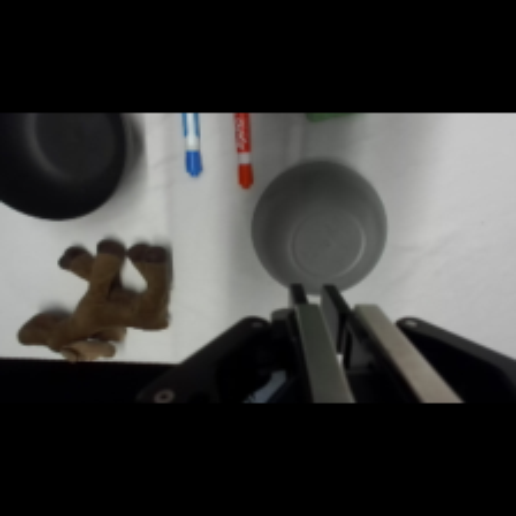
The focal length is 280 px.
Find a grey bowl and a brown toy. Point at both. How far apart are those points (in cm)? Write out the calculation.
Grey bowl: at (321, 224), depth ≈ 31.3 cm
Brown toy: at (107, 300), depth ≈ 36.4 cm
Offset across the image ≈ 28.4 cm
Depth offset = 36.4 - 31.3 = 5.1 cm
Straight-line distance = sqrt(offset across the image^2 + depth offset^2) = sqrt(28.4^2 + 5.1^2) = 28.9 cm
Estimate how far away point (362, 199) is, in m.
0.316
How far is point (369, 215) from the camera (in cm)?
31.7
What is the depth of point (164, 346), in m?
0.436
